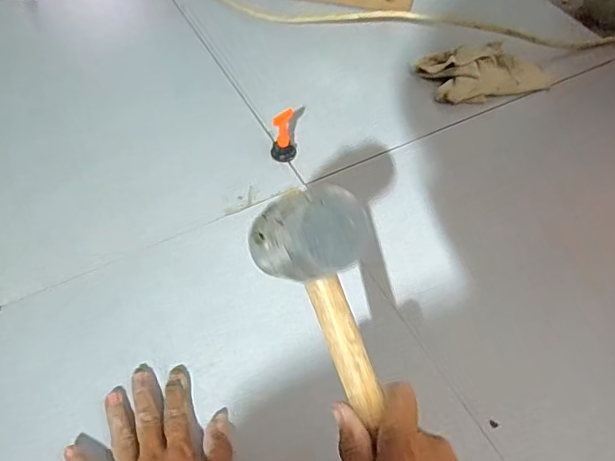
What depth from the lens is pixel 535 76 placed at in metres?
0.81

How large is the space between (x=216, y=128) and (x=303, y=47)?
0.826ft

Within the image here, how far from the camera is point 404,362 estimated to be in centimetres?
53.3

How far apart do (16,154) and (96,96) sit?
0.494ft

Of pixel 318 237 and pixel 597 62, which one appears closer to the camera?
pixel 318 237

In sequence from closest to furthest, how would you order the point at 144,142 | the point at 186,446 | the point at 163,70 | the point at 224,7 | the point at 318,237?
the point at 318,237
the point at 186,446
the point at 144,142
the point at 163,70
the point at 224,7

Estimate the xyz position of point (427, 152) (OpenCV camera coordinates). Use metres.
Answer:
(0.165, -0.108, 0.716)

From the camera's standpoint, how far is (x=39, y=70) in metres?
0.85

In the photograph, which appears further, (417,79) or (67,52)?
(67,52)

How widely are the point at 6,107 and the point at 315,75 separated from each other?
0.48 meters

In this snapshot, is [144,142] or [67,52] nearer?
[144,142]

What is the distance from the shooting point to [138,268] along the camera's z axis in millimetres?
608

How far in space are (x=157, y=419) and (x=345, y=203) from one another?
292mm

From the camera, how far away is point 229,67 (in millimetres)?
815

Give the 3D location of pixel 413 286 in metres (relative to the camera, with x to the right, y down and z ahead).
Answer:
(0.120, 0.064, 0.588)

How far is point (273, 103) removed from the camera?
2.553 ft

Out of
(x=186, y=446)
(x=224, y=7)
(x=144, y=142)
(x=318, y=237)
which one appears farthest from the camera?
(x=224, y=7)

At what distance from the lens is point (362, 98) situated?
2.557ft

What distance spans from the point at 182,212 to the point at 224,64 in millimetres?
290

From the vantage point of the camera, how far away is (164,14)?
2.937ft

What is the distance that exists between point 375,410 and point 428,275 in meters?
0.27

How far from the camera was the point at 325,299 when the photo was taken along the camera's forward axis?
0.36 m

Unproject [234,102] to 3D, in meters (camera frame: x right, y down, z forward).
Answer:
(-0.108, -0.189, 0.770)
